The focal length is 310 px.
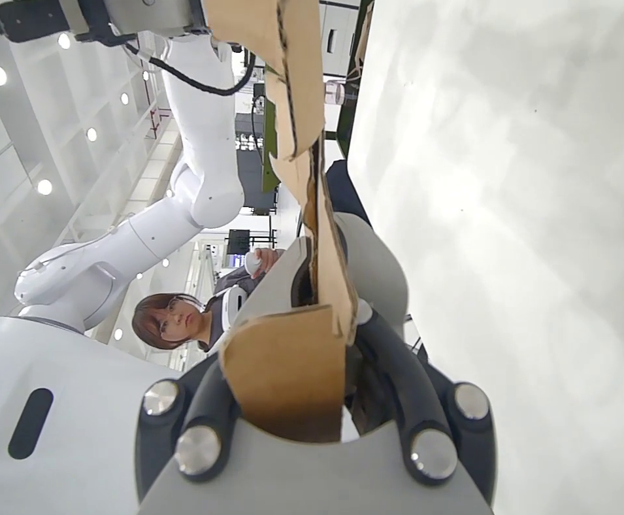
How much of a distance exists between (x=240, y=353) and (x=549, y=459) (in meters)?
0.276

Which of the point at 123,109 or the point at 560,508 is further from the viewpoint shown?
the point at 123,109

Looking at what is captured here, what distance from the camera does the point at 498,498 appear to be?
10.72 inches

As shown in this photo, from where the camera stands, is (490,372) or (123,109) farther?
(123,109)

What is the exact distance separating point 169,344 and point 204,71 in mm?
965

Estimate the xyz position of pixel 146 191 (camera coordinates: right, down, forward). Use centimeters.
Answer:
(-328.0, -128.9, 605.3)

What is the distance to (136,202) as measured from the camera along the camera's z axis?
598.1cm

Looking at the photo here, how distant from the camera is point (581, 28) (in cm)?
16.8

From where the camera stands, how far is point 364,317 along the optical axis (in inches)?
3.69

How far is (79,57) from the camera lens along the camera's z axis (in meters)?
4.730

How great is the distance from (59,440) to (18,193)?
5.443 m

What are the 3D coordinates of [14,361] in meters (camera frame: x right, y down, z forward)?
(-0.329, 0.116, 0.339)

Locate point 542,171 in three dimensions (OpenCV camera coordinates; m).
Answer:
(0.171, -0.064, 0.212)

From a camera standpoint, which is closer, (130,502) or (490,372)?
(490,372)

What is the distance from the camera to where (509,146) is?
0.240 meters

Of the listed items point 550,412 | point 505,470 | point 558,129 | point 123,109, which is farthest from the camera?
point 123,109

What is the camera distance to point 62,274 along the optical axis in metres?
0.483

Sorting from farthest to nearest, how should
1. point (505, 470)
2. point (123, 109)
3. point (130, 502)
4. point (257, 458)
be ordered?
point (123, 109)
point (130, 502)
point (505, 470)
point (257, 458)

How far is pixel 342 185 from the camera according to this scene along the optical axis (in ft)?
2.531

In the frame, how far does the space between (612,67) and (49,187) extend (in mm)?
6151

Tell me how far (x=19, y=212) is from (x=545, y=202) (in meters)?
5.818

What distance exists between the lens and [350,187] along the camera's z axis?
75.4 cm

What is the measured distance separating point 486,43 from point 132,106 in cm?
773.2
